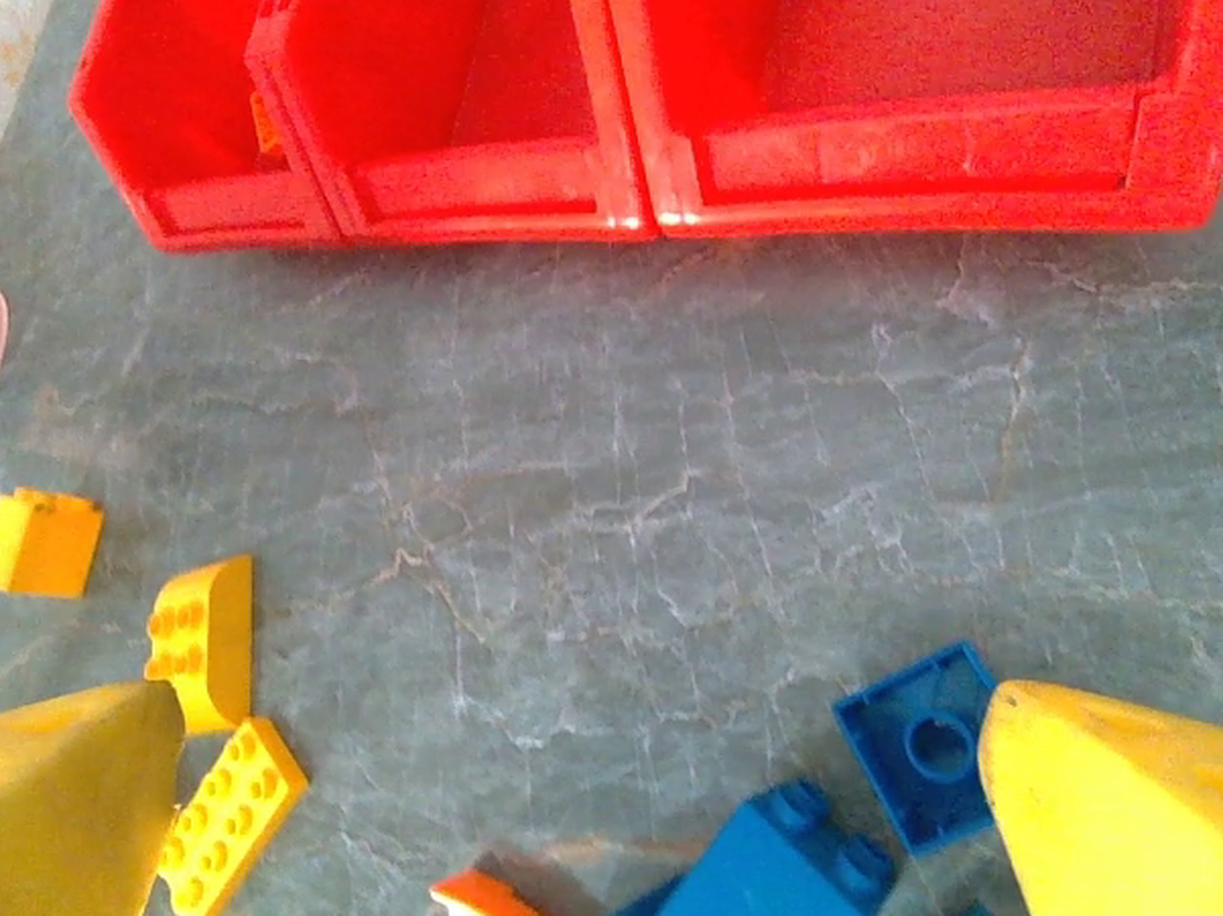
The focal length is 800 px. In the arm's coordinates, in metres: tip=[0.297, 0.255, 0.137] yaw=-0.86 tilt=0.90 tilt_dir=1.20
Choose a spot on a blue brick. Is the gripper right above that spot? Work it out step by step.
Blue brick: at (913, 724)
Where the gripper would land: (838, 696)
Gap right in the picture: about 0.020 m
Gap up in the picture: about -0.004 m
Picture right, in the arm's axes = (cos(yaw), sin(yaw)) = (cos(-0.86), sin(-0.86)) = (0.652, -0.758)
Picture up, in the arm's axes = (-sin(yaw), cos(yaw)) = (0.758, 0.652)
Move = gap right * picture right + gap up * picture up = 0.020 * (0.652, -0.758) + (-0.004) * (0.758, 0.652) = (0.010, -0.018) m
New position = tip + move = (0.297, 0.255) + (0.010, -0.018) = (0.307, 0.237) m
Distance to move = sqrt(0.010^2 + (-0.018)^2) = 0.021 m
Lined up (within 0.02 m)? 0.021 >= 0.02, so no
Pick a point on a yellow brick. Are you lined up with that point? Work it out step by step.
Yellow brick: at (200, 626)
Where the gripper would land: (838, 696)
Gap right in the picture: about -0.217 m
Gap up in the picture: about 0.022 m
Picture right, in the arm's axes = (cos(yaw), sin(yaw)) = (cos(-0.86), sin(-0.86)) = (0.652, -0.758)
Picture up, in the arm's axes = (-sin(yaw), cos(yaw)) = (0.758, 0.652)
Move = gap right * picture right + gap up * picture up = -0.217 * (0.652, -0.758) + 0.022 * (0.758, 0.652) = (-0.125, 0.179) m
New position = tip + move = (0.297, 0.255) + (-0.125, 0.179) = (0.172, 0.434) m
Distance to move = sqrt((-0.125)^2 + 0.179^2) = 0.218 m
Lined up (within 0.02 m)? 0.218 >= 0.02, so no
